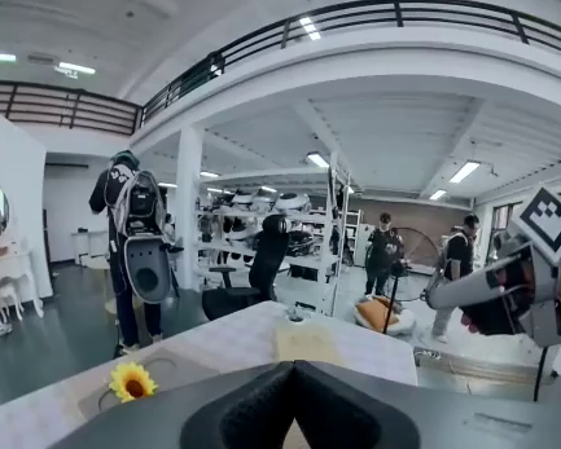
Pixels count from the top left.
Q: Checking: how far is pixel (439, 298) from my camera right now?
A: Its depth is about 16.9 centimeters.
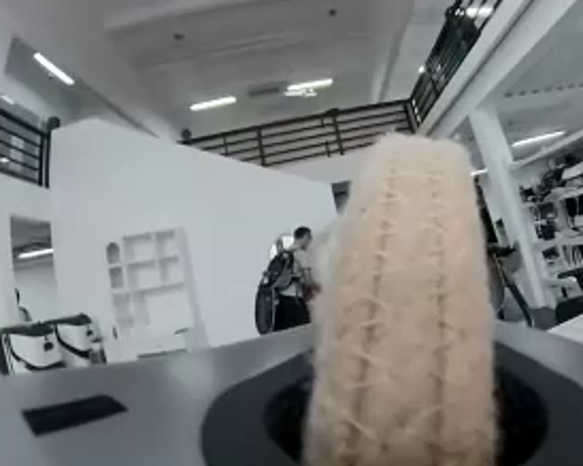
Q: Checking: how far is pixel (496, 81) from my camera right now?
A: Its depth is about 231.1 centimeters.
